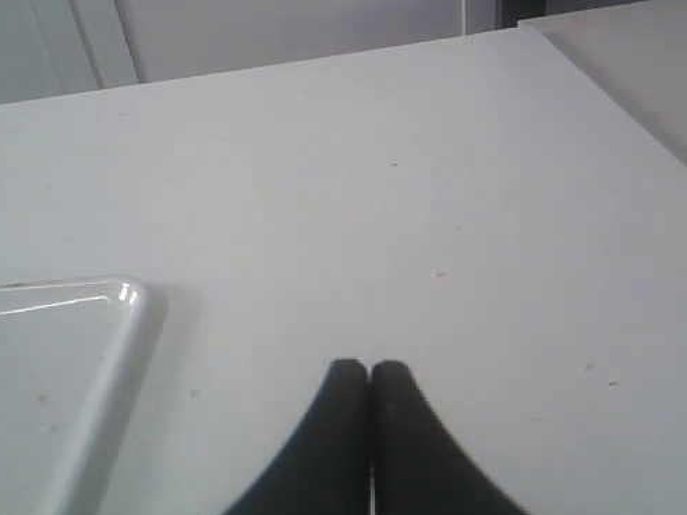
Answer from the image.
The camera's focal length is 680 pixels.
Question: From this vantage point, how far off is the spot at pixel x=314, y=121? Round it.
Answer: 23 inches, roughly.

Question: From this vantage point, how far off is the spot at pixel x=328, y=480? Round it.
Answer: 3 inches, roughly.

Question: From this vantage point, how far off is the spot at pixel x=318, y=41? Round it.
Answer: 33 inches, roughly.

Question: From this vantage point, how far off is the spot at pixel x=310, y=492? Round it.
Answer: 3 inches, roughly.

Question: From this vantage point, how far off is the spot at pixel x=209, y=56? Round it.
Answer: 33 inches, roughly.

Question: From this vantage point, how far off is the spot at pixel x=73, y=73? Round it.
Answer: 33 inches, roughly.

